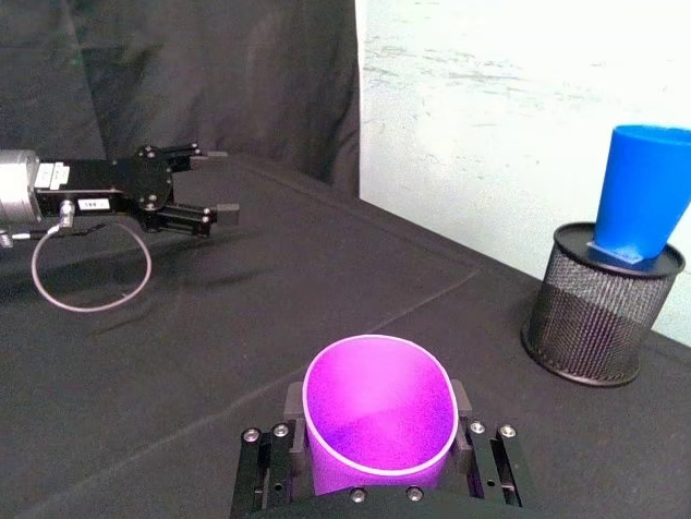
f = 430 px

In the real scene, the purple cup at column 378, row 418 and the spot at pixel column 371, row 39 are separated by 915 mm, point to point.
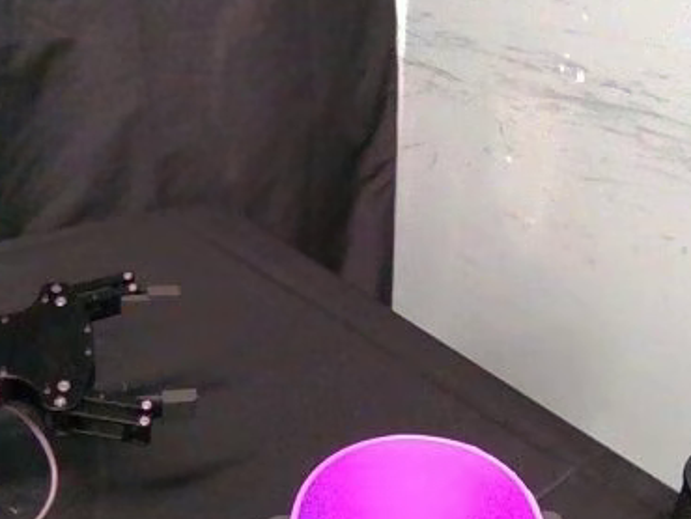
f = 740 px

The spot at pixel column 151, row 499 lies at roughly 450 mm from the camera.
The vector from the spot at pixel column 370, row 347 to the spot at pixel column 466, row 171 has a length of 406 mm.
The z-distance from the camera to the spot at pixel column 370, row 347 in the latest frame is 622 mm.
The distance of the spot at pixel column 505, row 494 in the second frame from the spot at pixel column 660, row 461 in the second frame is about 741 mm.
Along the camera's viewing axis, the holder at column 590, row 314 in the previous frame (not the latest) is 298 mm out.
